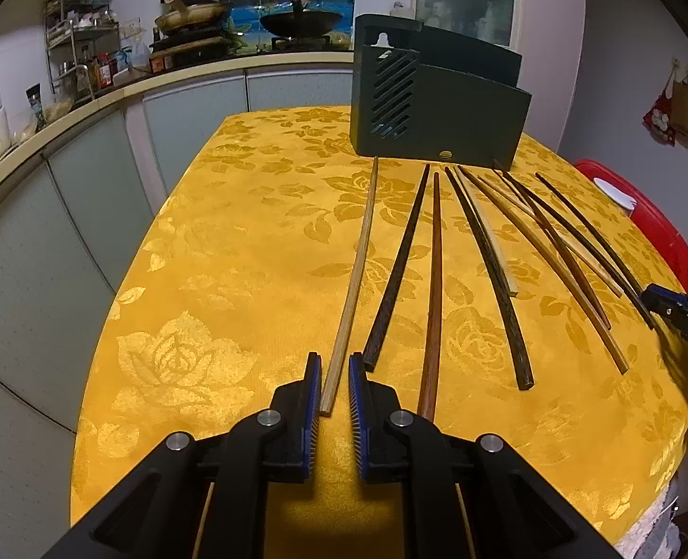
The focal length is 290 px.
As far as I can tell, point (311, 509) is 3.3 in from the camera.
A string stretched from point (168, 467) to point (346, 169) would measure 11.0 in.
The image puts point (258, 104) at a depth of 31.7 in.
